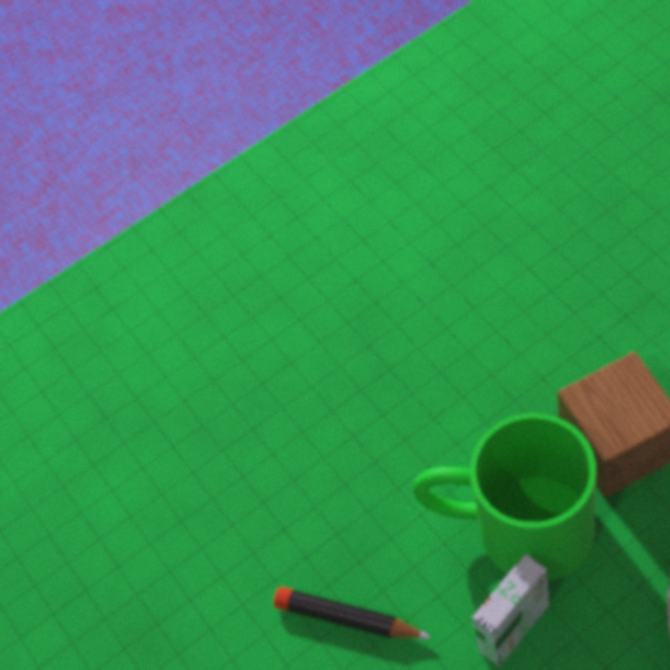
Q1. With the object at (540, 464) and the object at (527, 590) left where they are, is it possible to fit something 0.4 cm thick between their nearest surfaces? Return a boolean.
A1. true

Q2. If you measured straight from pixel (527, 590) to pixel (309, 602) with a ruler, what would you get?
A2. 14.0 cm

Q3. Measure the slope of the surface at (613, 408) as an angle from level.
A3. 0 deg

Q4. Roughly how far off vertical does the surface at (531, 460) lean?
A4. 0 deg

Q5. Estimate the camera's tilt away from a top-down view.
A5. 32 deg

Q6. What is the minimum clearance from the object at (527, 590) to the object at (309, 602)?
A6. 3.0 cm

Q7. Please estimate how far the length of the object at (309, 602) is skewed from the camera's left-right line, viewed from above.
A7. 18 deg

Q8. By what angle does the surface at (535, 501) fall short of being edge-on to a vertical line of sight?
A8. 90 deg

